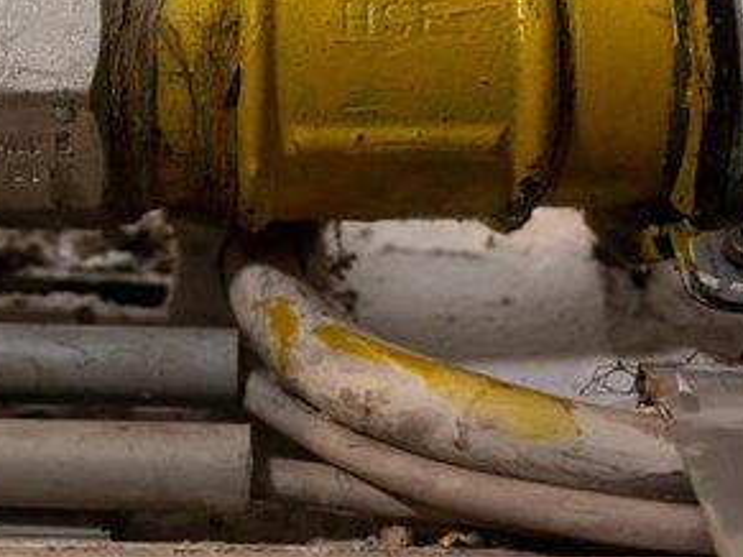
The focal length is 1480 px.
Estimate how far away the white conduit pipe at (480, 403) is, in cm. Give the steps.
Edges: (232, 313), (691, 491)
Physical size ≈ 10.5 cm
Size in the image = sqrt((691 - 232)^2 + (491 - 313)^2) = 492 px
Depth = focal length * physical size / size in the image = 1480 * 10.5 / 492 = 31.6 cm
